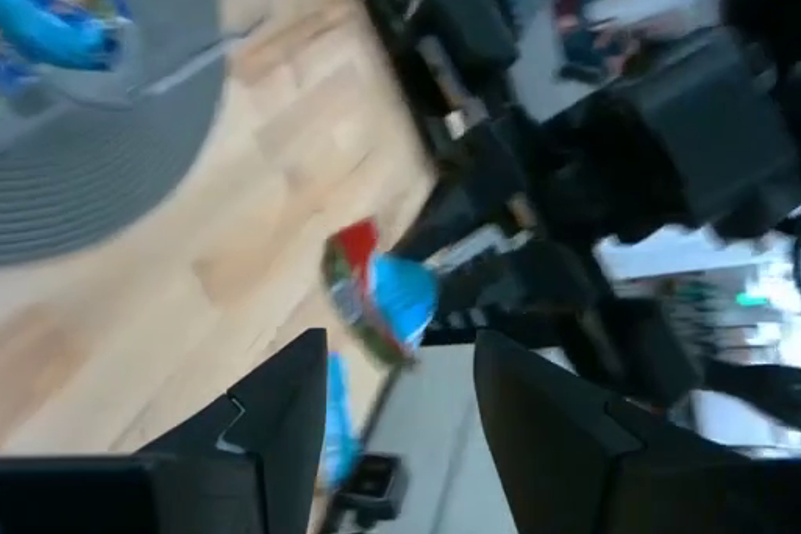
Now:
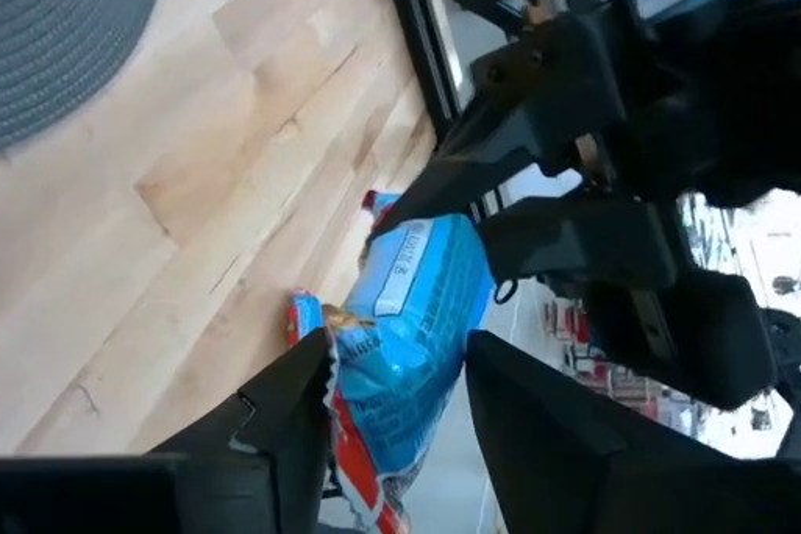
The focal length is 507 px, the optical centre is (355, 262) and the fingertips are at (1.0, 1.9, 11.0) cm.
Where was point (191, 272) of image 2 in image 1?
[233, 332]
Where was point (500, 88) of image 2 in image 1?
[448, 174]
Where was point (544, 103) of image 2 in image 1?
[473, 182]
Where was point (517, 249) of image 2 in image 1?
[470, 288]
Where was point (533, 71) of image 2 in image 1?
[465, 161]
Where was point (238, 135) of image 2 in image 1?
[272, 223]
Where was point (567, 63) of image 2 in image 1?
[481, 154]
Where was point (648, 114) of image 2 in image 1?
[547, 182]
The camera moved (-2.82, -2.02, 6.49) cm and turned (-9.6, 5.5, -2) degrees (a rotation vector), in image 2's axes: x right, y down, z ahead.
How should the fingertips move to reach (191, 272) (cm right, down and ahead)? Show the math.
In image 1: (233, 332)
Lens distortion: small
With the camera's turn undone = (233, 332) rotated by (9.6, -5.5, 2) degrees = (180, 242)
Disparity in y = 242 - 272 = -30 px
Pixels from centre = 242 - 262 = -20 px
Depth = (focal length × move down - pixels from centre × move ahead) / disparity = (507 × (-2.02) - (-20) × 6.49) / (-30) = (-1024.14 - (-129.8)) / (-30) = -894.34 / (-30) = 29.8 cm
Right of the camera = (x - centre x) × depth / focal length = (191 - 355) × 29.8 / 507 = -9.6 cm
Down from the camera = (y - centre y) × depth / focal length = (272 - 262) × 29.8 / 507 = 0.6 cm
Offset = (right, down, depth) - fingertips = (-9.6, 0.6, 29.8) - (1.0, 1.9, 11.0) = (-10.6, -1.3, 18.8) cm
Would closing now pinch that exact spot? no
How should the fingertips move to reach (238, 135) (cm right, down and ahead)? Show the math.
In image 1: (272, 223)
Lens distortion: small
With the camera's turn undone = (272, 223) rotated by (9.6, -5.5, 2) degrees = (221, 130)
Disparity in x = 221 - 238 = -17 px
Pixels from centre = 221 - 355 = -134 px
Depth = (focal length × move right - pixels from centre × move ahead) / disparity = (507 × (-2.82) - (-134) × 6.49) / (-17) = (-1429.74 - (-869.66)) / (-17) = -560.08 / (-17) = 32.9 cm
Right of the camera = (x - centre x) × depth / focal length = (238 - 355) × 32.9 / 507 = -7.6 cm
Down from the camera = (y - centre y) × depth / focal length = (135 - 262) × 32.9 / 507 = -8.2 cm
Offset = (right, down, depth) - fingertips = (-7.6, -8.2, 32.9) - (1.0, 1.9, 11.0) = (-8.6, -10.1, 21.9) cm
Would closing now pinch that exact spot? no
